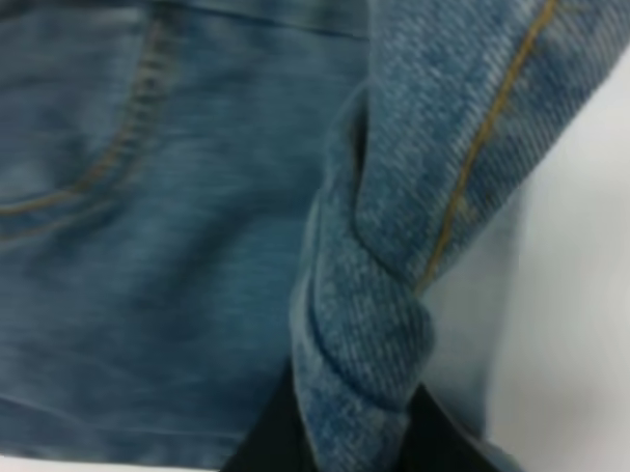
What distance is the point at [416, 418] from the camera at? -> about 9.2 cm
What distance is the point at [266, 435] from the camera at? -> about 8.8 cm
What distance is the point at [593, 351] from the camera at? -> about 30.0 cm
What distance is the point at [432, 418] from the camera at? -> about 9.2 cm
